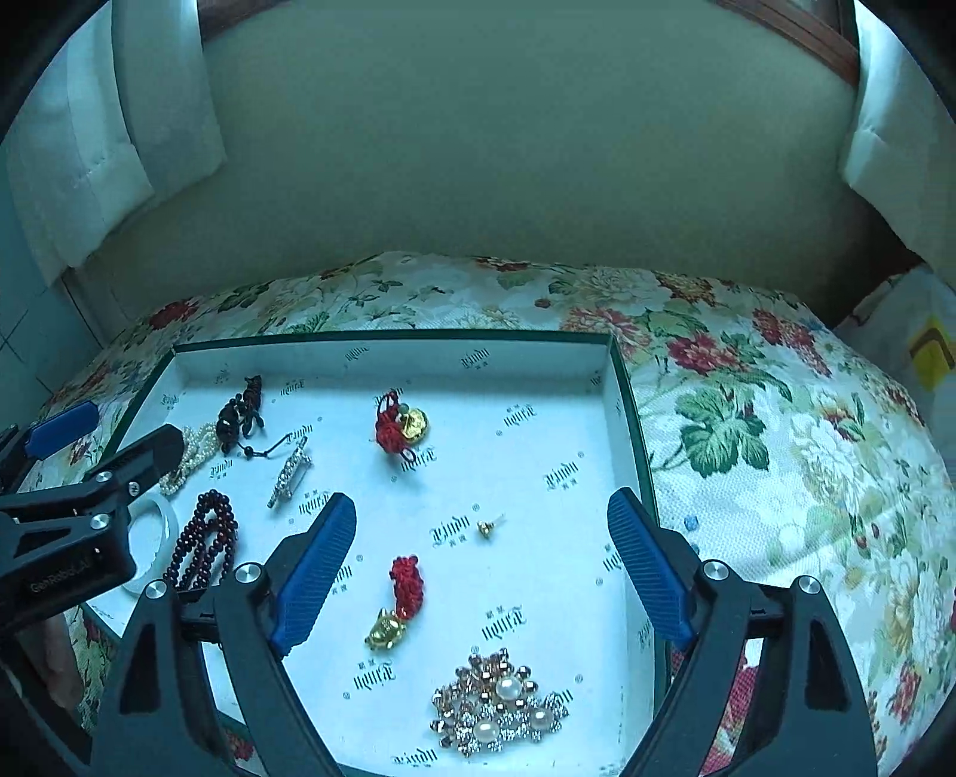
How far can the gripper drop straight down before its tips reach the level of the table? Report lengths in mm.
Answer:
38
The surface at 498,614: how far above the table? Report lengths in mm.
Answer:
0
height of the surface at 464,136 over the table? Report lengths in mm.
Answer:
109
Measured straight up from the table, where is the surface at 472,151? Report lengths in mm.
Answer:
91
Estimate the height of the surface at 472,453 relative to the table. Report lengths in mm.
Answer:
0
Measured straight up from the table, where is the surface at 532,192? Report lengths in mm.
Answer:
41
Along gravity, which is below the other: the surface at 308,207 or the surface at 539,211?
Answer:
surface at 539,211
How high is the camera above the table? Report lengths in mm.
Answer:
159
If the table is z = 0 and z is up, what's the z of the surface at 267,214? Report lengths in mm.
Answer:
55
